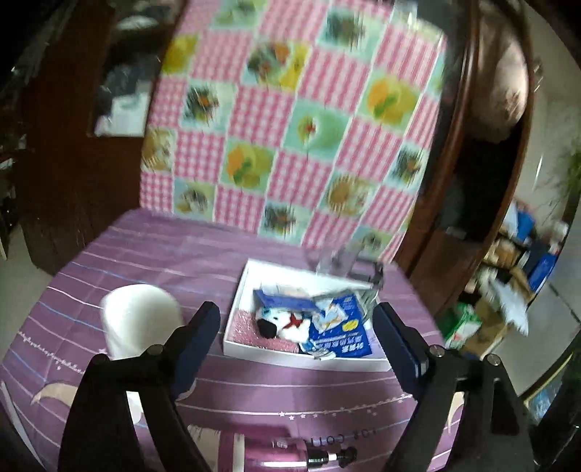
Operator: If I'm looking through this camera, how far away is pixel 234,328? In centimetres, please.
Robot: Its depth is about 30 centimetres.
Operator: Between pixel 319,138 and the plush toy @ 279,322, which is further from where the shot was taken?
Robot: Pixel 319,138.
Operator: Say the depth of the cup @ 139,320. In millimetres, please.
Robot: It's about 147 millimetres away.
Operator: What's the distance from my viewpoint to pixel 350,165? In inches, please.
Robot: Roughly 18 inches.
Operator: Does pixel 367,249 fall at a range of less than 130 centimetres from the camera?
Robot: Yes
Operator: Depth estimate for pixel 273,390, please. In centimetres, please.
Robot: It's 25 centimetres away.
